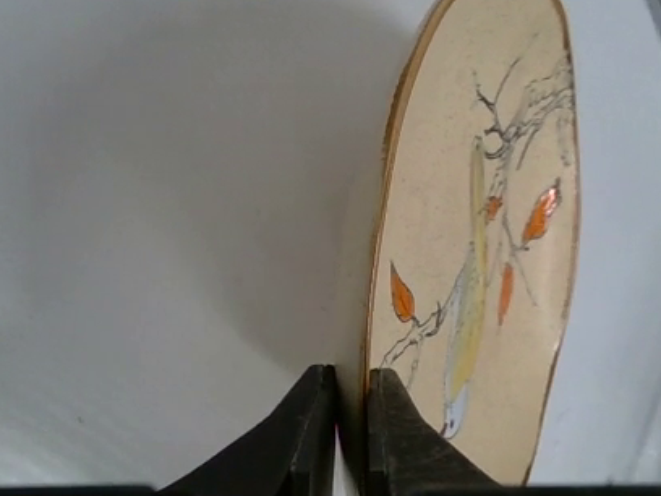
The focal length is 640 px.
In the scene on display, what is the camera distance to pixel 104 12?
18.9 centimetres

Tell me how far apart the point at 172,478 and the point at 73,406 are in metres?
0.042

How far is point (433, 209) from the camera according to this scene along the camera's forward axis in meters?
0.184

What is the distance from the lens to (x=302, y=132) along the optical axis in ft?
0.737

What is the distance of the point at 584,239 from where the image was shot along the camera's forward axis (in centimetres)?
33.0

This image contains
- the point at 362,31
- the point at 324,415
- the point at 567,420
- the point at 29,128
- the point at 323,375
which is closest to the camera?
the point at 324,415

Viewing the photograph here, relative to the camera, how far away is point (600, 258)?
34.1 cm

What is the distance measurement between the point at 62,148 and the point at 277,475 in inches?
5.33

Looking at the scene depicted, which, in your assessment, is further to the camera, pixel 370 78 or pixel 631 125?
pixel 631 125

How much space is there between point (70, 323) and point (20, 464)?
0.042 metres

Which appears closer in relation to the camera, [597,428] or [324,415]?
[324,415]

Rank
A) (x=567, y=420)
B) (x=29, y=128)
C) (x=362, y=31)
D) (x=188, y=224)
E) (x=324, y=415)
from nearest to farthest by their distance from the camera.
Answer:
(x=324, y=415) < (x=29, y=128) < (x=188, y=224) < (x=362, y=31) < (x=567, y=420)

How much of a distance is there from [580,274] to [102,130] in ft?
0.814

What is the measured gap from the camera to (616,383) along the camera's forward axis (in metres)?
0.362

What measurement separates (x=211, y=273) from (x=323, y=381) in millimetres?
92

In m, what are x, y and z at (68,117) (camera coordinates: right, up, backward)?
(-0.072, 0.036, -0.185)

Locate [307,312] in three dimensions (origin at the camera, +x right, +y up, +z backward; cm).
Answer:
(-0.8, -2.3, -22.9)

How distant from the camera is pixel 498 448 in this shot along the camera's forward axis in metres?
0.238

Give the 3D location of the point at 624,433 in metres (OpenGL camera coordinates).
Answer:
(0.183, -0.115, -0.372)

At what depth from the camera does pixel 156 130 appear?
0.198 m

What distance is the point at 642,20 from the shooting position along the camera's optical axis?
34.9 centimetres

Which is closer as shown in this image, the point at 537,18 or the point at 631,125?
the point at 537,18

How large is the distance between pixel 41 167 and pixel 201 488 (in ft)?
0.435
